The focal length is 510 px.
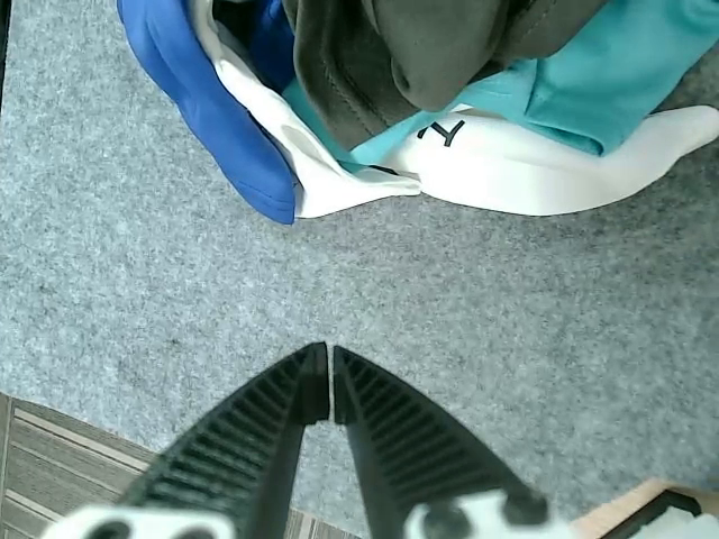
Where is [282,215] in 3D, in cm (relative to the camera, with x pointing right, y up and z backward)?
(-4.0, 3.0, -27.1)

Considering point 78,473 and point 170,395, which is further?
point 78,473

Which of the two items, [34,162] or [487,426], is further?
[34,162]

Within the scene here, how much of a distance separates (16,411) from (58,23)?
47.65 inches

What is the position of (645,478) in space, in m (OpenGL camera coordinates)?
(0.137, -0.099, -0.241)

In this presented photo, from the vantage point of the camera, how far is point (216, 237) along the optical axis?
0.998 ft

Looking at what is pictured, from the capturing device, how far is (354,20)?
0.167 m

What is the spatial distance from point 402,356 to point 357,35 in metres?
0.166

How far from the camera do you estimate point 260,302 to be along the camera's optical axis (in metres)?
0.300

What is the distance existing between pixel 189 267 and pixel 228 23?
158 millimetres

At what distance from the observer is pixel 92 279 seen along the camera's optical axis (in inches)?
13.13

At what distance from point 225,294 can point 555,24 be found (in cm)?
22.5

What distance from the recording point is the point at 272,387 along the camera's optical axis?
0.377ft

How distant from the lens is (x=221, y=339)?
310mm

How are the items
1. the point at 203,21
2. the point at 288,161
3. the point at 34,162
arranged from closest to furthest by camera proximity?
the point at 203,21 → the point at 288,161 → the point at 34,162

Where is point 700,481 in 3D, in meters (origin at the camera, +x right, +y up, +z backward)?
(0.160, -0.098, -0.236)

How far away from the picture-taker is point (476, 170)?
8.93 inches

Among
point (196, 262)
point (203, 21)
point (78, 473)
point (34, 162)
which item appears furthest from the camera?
point (78, 473)

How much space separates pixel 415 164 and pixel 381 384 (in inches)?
5.91

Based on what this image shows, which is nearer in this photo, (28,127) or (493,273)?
(493,273)

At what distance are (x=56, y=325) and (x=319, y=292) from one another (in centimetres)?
19.4

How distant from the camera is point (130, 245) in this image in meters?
0.322

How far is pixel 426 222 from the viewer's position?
0.265 m
